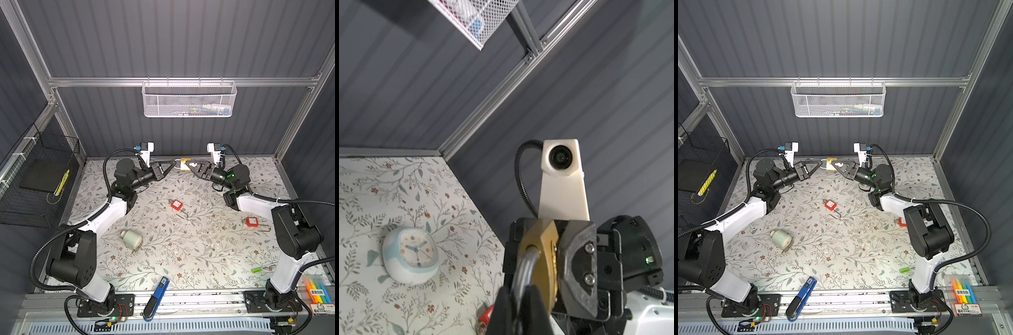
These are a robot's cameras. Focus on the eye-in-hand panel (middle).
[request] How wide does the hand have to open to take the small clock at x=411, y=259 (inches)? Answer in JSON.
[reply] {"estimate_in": 4}
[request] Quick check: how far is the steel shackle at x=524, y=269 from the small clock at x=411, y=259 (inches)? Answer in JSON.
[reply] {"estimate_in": 16}
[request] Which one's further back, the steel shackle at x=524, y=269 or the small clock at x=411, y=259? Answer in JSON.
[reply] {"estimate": "small clock"}
